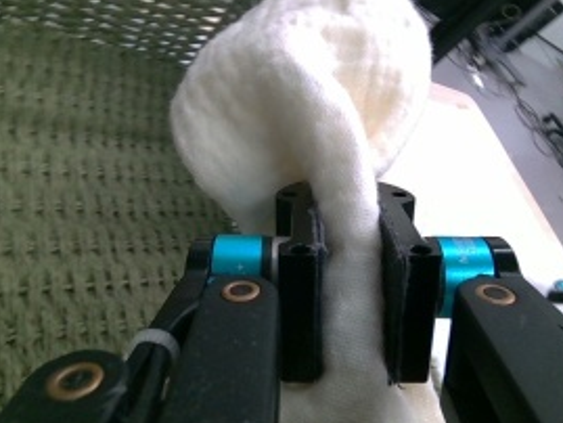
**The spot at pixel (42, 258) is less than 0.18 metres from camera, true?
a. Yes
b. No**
b.

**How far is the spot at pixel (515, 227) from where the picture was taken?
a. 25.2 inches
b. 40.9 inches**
a.

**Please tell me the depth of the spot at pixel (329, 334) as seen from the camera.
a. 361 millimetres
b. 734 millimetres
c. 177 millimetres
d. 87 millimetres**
d.

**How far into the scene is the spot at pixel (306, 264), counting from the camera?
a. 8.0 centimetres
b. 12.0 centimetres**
a.

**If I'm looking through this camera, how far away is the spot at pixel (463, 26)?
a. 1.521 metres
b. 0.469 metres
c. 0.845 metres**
a.

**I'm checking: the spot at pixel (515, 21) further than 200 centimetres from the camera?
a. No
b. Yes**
b.

